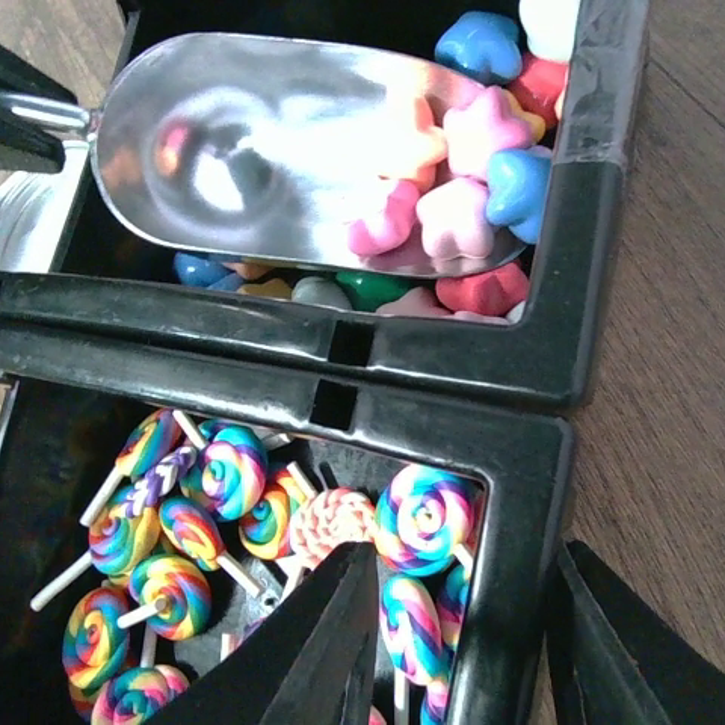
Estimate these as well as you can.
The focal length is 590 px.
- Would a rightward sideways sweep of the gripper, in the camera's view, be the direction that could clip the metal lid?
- No.
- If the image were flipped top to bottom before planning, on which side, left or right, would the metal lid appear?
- Left.
